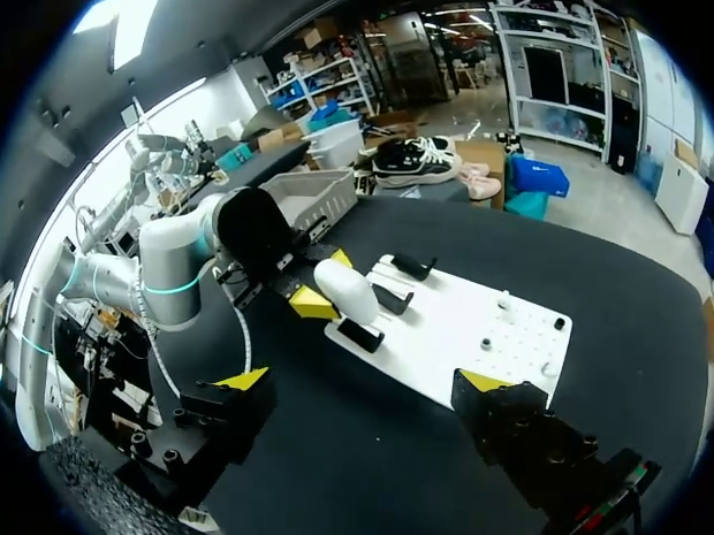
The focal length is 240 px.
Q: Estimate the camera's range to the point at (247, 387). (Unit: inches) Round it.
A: 3 inches
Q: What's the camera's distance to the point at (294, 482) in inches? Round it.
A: 8 inches
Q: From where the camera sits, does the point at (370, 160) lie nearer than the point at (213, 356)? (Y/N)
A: N
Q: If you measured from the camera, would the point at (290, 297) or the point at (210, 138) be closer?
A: the point at (290, 297)
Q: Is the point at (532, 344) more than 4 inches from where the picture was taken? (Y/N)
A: Y
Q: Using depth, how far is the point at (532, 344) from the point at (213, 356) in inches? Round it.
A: 20 inches
